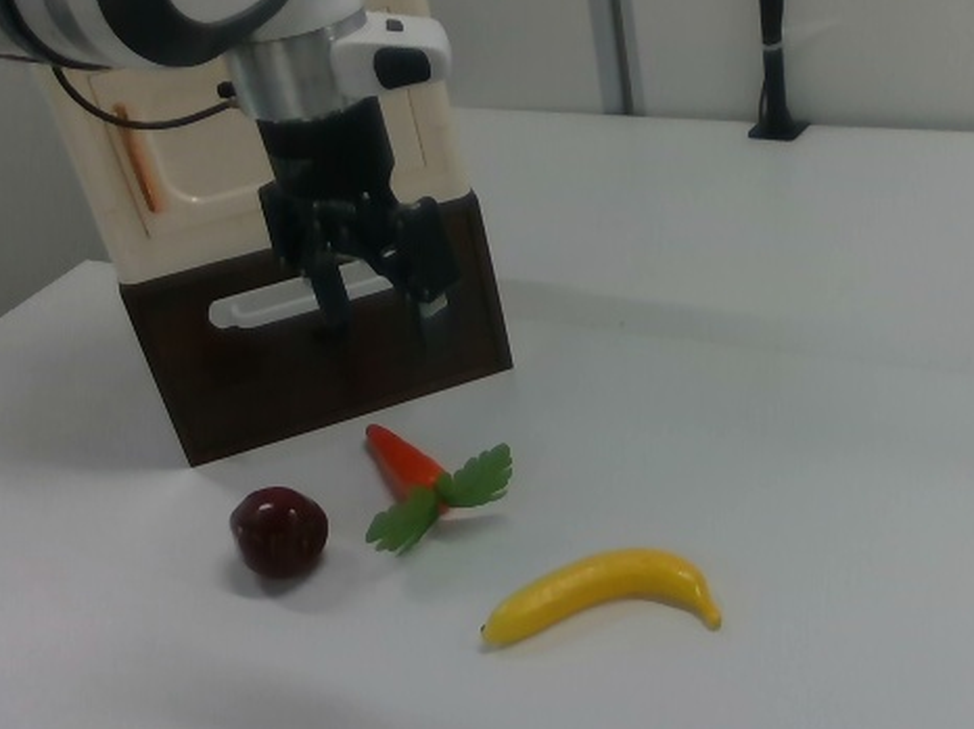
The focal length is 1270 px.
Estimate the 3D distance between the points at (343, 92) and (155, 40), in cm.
12.9
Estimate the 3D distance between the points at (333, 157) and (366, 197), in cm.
3.5
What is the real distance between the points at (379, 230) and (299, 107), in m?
0.094
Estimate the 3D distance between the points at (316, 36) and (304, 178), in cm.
9.0
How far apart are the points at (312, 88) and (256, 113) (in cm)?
4.1
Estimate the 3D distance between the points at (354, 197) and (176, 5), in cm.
18.4
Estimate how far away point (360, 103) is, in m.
0.785
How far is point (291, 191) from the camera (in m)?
0.780
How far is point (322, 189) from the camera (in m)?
0.772
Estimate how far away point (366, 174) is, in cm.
77.8
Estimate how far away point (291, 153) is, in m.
0.762
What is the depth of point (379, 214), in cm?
79.0
